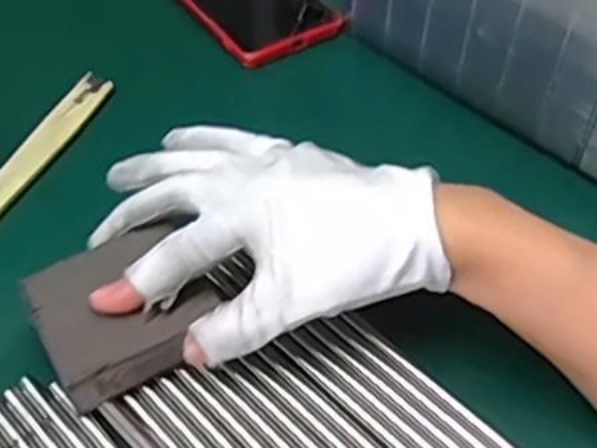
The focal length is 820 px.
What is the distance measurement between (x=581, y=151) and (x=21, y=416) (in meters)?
0.31

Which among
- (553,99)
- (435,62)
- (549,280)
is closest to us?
(549,280)

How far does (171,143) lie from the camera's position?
403 mm

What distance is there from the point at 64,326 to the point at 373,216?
13.2cm

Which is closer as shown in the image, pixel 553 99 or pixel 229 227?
pixel 229 227

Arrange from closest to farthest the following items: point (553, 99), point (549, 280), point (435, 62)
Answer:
point (549, 280) → point (553, 99) → point (435, 62)

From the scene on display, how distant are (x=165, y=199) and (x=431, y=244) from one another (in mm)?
117

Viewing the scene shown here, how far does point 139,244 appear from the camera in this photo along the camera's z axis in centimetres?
36.2

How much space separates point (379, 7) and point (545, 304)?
0.779 ft

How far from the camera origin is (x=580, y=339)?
321 millimetres

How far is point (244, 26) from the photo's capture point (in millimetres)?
681

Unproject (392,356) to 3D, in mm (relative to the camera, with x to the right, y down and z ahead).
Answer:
(42, 59, 363)

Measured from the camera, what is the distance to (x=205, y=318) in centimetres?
33.3

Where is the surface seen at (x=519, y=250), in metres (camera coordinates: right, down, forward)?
(0.088, 0.010, 0.321)

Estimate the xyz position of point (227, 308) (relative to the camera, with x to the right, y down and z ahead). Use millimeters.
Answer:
(-29, 34, 331)

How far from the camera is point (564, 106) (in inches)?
16.91

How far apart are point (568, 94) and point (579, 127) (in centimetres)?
2.1

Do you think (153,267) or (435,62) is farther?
(435,62)

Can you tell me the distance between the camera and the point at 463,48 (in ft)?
1.48

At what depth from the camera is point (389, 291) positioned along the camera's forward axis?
0.33m

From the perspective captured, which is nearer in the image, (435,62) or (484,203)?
(484,203)

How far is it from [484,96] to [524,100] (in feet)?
0.09

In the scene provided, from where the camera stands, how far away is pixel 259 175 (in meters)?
0.33
